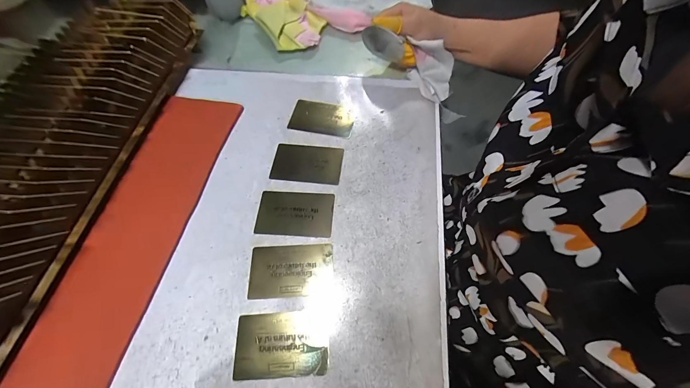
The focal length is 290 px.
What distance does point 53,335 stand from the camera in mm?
277

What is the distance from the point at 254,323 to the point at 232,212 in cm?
12.2

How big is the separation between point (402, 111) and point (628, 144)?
10.52 inches

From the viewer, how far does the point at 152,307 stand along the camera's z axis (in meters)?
0.289

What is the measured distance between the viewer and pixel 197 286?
0.972 ft

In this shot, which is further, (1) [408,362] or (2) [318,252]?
(2) [318,252]

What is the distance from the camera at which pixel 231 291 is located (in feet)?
0.958

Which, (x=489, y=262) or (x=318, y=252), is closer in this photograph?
(x=489, y=262)

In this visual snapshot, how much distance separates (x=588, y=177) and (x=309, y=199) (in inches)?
9.82

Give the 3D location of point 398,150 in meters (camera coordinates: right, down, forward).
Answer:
(0.065, -0.053, 0.361)

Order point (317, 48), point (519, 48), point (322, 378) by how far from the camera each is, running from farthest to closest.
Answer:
point (317, 48), point (519, 48), point (322, 378)

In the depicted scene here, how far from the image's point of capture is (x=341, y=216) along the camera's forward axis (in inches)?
12.80

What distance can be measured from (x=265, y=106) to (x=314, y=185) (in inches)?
5.96

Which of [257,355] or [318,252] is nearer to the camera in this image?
[257,355]

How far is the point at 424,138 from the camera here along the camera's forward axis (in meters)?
0.365

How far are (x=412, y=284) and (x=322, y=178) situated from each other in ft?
0.506

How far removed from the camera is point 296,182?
1.135 feet

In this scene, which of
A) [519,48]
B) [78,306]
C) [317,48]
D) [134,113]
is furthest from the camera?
[317,48]

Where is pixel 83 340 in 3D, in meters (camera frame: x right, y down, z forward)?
(-0.255, 0.142, 0.285)

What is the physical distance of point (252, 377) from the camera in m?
0.257

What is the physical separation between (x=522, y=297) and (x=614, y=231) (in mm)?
76

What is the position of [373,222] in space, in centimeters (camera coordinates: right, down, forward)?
(3.1, 3.1, 31.9)

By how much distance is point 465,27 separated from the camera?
15.18 inches
